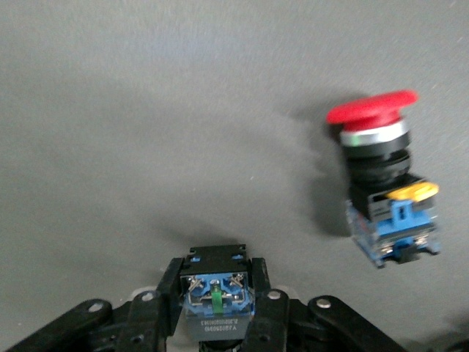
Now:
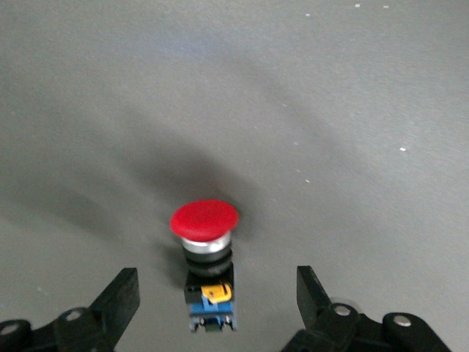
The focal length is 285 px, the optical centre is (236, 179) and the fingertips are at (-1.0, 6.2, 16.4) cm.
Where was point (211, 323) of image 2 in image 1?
[402, 250]
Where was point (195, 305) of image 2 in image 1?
[381, 224]
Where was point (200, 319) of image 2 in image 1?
[388, 246]
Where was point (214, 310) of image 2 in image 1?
[408, 226]
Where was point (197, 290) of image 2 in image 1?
[383, 199]
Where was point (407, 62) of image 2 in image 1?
out of view
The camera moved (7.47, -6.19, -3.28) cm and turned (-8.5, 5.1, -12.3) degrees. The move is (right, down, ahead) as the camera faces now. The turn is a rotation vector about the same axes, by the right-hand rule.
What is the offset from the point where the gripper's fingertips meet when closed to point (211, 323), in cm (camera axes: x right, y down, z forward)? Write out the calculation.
Match in image 1: (402, 250)
Lens distortion: small
With the camera's turn undone = (402, 250) rotated by (8.5, -5.1, 12.3) degrees = (352, 233)
Disparity in x = 352 - 211 = 141 px
Pixels from centre = 352 - 236 = 116 px
Depth = (focal length * move right - pixels from centre * move ahead) / disparity = (285 * 7.47 - 116 * (-3.28)) / 141 = (2128.95 - (-380.48)) / 141 = 2509.43 / 141 = 17.8 cm
Right of the camera = (x - centre x) * depth / focal length = (211 - 236) * 17.8 / 285 = -1.6 cm
Down from the camera = (y - centre y) * depth / focal length = (323 - 179) * 17.8 / 285 = 9.0 cm
From the fingertips = (right, down, depth) - fingertips = (-1.6, 9.0, 17.8) - (-1.0, 6.2, 16.4) = (-0.6, 2.8, 1.4) cm
Between the fingers? no
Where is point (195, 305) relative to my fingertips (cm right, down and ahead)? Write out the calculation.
Match in image 1: (381, 224)
Lens distortion: small
With the camera's turn undone = (381, 224) rotated by (8.5, -5.1, 12.3) degrees = (341, 206)
Disparity in x = 341 - 195 = 146 px
Pixels from centre = 341 - 236 = 105 px
Depth = (focal length * move right - pixels from centre * move ahead) / disparity = (285 * 7.47 - 105 * (-3.28)) / 146 = (2128.95 - (-344.4)) / 146 = 2473.35 / 146 = 16.9 cm
Right of the camera = (x - centre x) * depth / focal length = (195 - 236) * 16.9 / 285 = -2.4 cm
Down from the camera = (y - centre y) * depth / focal length = (305 - 179) * 16.9 / 285 = 7.5 cm
From the fingertips = (right, down, depth) - fingertips = (-2.4, 7.5, 16.9) - (-1.0, 6.2, 16.4) = (-1.4, 1.3, 0.5) cm
Between the fingers? maybe
